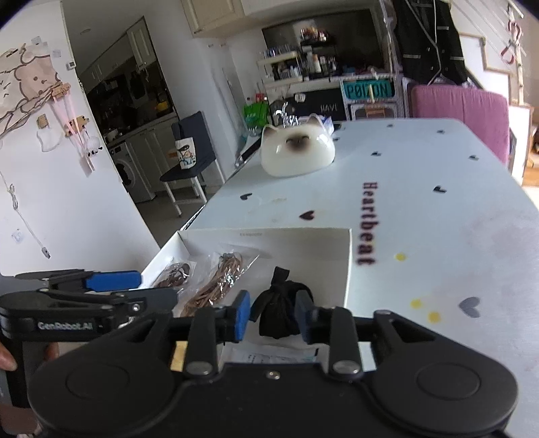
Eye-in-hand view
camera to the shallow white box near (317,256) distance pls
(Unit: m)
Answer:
I'd estimate 0.328 metres.
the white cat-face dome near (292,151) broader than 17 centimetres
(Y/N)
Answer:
N
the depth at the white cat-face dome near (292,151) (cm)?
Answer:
Roughly 52.4 centimetres from the viewpoint.
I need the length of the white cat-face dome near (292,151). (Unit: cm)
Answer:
My estimate is 16.9 centimetres.
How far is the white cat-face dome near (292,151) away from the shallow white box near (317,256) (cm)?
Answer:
Best guess: 28.7 centimetres.
